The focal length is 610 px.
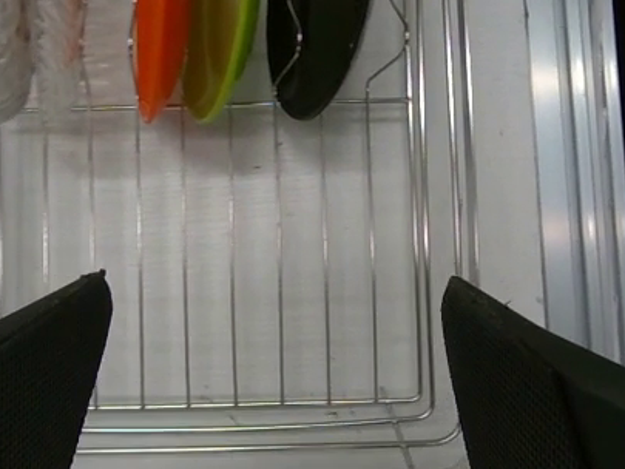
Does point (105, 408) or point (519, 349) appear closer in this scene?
point (519, 349)

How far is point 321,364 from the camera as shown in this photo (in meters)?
0.41

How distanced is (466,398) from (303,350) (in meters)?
0.29

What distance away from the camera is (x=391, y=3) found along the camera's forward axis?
41.7 centimetres

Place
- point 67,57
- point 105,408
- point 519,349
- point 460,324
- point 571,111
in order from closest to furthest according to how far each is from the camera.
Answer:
point 519,349
point 460,324
point 67,57
point 105,408
point 571,111

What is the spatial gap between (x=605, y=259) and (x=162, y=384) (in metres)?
0.33

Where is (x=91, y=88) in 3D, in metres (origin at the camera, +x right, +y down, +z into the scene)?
(-0.154, -0.102, 0.415)

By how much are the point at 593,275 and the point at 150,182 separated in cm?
32.2

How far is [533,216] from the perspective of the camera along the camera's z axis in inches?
16.48

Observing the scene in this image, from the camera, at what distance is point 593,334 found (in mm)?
430

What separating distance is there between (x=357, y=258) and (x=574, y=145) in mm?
182

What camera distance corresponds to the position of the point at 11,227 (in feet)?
1.34

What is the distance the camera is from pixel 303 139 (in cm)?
41.5

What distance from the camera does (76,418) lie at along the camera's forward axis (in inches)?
5.00

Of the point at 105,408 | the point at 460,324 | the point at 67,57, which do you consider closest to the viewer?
the point at 460,324

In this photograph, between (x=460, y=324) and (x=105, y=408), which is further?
(x=105, y=408)

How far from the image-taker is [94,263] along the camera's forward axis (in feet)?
1.35

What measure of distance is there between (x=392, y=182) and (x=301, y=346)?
12.8cm

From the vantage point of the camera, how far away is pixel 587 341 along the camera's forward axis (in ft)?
1.40

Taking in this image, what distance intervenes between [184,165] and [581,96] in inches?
11.55

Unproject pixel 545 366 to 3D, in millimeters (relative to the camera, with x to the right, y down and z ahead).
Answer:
(35, 20, 90)

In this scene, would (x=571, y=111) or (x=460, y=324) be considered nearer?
(x=460, y=324)

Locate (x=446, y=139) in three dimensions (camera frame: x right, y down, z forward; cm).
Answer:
(9.2, -6.5, 41.6)
